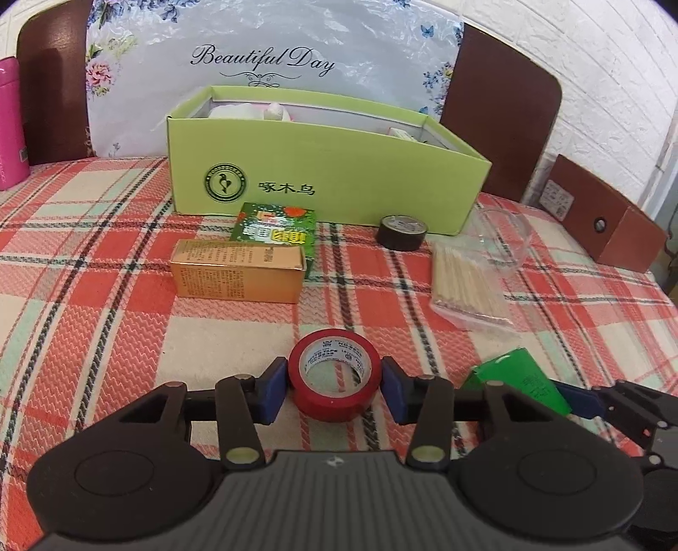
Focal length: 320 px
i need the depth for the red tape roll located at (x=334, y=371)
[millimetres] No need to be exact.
163 mm
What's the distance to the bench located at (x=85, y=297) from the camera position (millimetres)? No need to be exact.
165 mm
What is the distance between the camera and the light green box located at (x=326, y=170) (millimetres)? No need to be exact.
238 mm
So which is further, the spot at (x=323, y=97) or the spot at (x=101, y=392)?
the spot at (x=323, y=97)
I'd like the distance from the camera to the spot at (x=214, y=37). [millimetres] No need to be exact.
261 mm
